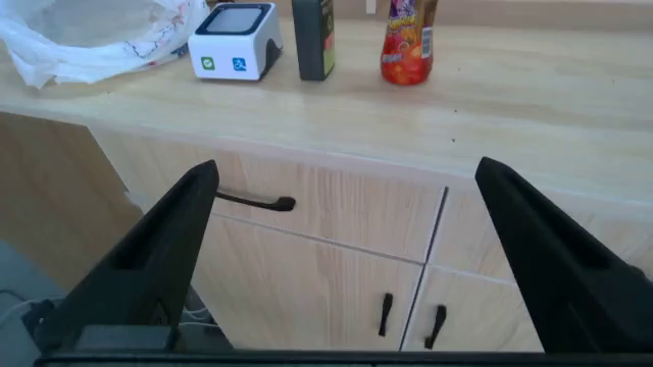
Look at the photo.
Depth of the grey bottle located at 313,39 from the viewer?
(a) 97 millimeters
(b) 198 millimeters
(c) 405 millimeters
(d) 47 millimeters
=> (c)
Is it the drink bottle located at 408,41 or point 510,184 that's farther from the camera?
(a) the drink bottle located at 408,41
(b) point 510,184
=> (a)
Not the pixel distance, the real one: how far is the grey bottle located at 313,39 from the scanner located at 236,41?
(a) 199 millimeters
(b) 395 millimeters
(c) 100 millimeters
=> (c)
